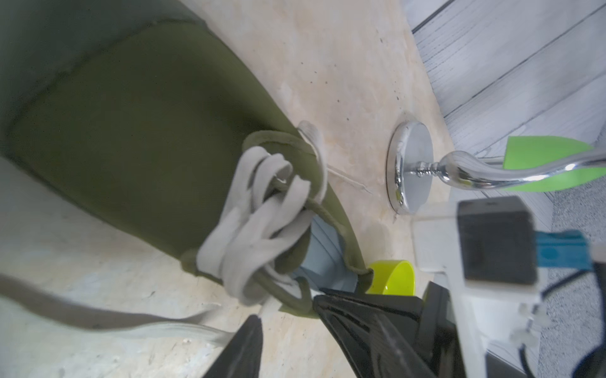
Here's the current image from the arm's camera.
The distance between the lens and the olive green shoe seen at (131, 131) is 0.102 m.
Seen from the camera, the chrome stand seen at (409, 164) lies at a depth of 0.336 m.
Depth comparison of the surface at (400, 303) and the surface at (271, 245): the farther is the surface at (400, 303).
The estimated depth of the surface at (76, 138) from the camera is 0.091 m.
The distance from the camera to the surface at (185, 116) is 0.116 m.
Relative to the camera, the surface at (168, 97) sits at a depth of 0.110 m.
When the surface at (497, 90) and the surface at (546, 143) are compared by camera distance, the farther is the surface at (497, 90).
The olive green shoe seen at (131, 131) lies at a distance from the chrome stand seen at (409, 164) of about 0.340 m.
